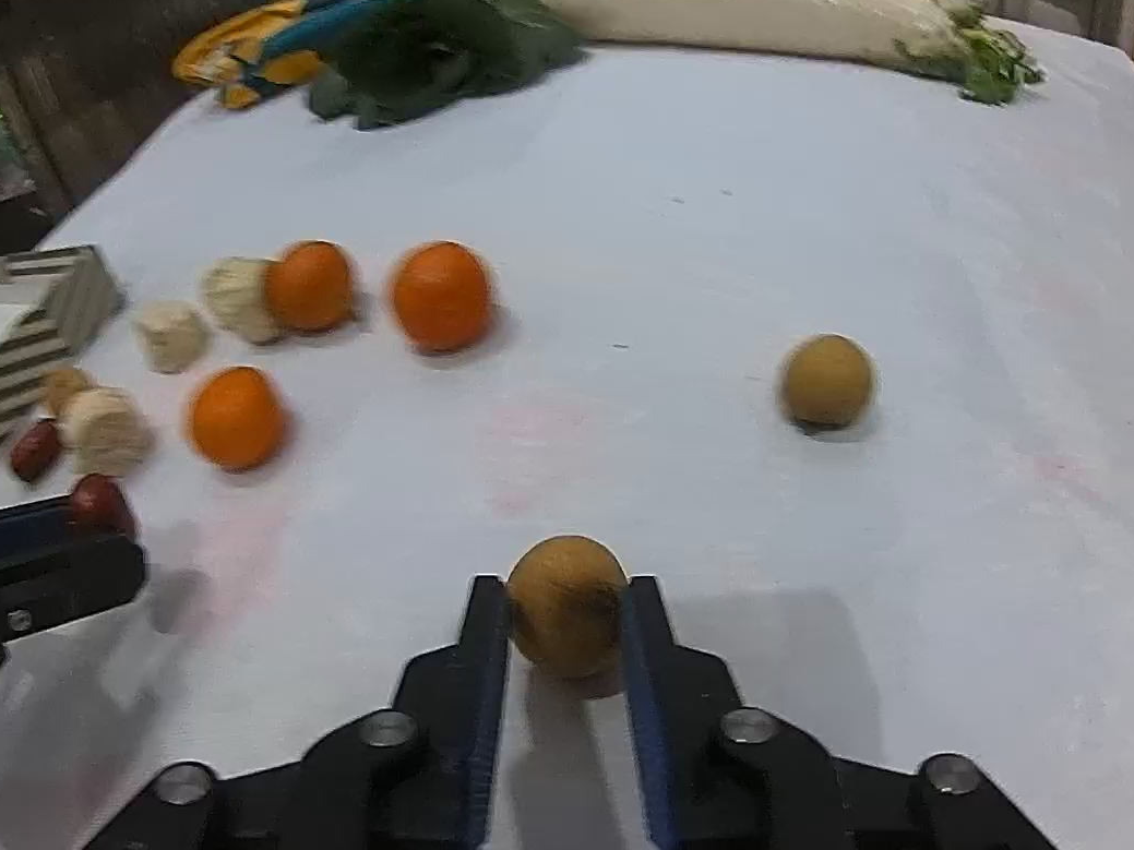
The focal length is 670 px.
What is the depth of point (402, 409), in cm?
20.0
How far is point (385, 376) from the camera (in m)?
0.211
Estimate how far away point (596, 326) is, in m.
0.210
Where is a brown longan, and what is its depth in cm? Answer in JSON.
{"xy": [568, 607], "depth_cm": 12.6}
